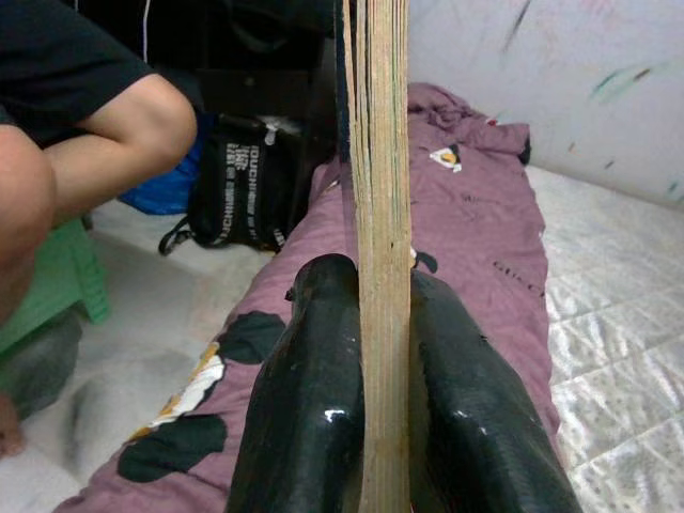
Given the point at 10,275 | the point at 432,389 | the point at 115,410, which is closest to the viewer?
the point at 432,389

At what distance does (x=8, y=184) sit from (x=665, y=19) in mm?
1370

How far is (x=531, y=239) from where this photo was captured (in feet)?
2.75

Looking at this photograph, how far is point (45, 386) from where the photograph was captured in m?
0.85

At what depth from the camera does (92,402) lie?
0.84 meters

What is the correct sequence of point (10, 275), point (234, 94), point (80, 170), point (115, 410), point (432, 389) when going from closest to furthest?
1. point (432, 389)
2. point (10, 275)
3. point (80, 170)
4. point (115, 410)
5. point (234, 94)

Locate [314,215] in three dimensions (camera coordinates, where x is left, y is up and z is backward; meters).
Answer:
(0.055, 0.072, -0.783)

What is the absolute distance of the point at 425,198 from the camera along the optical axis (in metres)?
0.89

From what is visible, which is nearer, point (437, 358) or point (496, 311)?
point (437, 358)

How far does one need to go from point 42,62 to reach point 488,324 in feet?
2.37

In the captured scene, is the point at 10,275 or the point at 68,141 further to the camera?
the point at 68,141

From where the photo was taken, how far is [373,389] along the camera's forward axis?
0.07 meters

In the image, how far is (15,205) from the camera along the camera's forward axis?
444mm

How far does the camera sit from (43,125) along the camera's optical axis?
2.131 feet

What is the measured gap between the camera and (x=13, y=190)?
0.44m

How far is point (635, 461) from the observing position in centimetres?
50.1

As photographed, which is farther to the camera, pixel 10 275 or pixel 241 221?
pixel 241 221

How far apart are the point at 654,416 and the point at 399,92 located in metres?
0.67

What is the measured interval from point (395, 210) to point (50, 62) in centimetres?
72.4

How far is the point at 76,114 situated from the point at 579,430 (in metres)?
0.81

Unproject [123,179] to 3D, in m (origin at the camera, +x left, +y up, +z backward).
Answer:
(0.342, 0.117, -0.665)

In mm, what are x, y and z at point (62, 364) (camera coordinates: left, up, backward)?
(579, -226, -881)

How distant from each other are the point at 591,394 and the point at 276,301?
43.7 centimetres
